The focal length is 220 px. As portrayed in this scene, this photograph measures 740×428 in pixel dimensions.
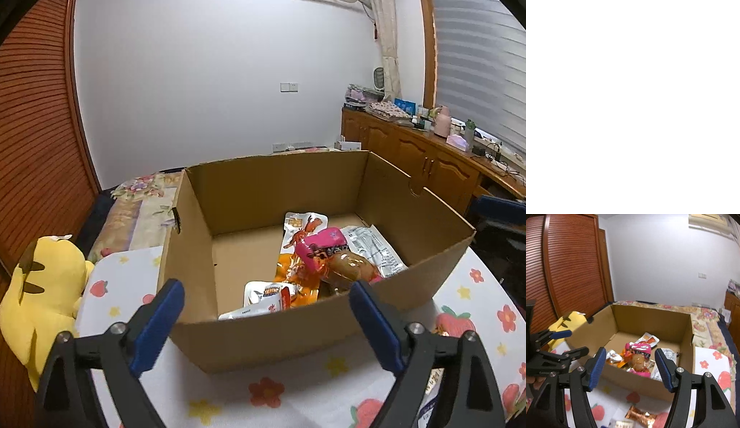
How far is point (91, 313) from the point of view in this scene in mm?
221

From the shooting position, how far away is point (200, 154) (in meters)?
1.975

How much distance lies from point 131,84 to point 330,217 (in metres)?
1.973

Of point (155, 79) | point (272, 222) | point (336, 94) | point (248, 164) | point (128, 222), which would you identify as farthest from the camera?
point (336, 94)

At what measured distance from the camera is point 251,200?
34.0 centimetres

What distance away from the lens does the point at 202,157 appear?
199.0 centimetres

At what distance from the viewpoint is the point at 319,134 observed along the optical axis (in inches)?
84.45

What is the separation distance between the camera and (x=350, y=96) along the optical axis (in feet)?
6.131

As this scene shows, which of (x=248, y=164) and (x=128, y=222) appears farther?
(x=128, y=222)

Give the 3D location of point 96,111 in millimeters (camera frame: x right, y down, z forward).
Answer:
(-1511, -939, 1421)

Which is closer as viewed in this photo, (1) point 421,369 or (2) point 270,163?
(1) point 421,369

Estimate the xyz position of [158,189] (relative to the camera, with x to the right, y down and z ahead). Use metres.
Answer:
(-0.547, -0.130, 1.072)

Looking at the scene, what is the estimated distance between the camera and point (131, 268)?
299 mm

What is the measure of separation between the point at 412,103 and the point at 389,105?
0.732 feet

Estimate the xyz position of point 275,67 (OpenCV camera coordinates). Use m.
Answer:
(0.103, -1.316, 1.666)

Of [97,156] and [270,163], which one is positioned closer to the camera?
[270,163]

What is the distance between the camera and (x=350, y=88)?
72.98 inches

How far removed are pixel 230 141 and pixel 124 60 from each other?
1298mm

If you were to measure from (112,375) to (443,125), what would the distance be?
184.2 centimetres

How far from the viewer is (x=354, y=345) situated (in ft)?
0.642

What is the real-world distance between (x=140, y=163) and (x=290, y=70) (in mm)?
1641

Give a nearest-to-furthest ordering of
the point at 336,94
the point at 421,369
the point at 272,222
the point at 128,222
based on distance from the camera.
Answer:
the point at 421,369, the point at 272,222, the point at 128,222, the point at 336,94

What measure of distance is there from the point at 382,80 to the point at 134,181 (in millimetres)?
2358
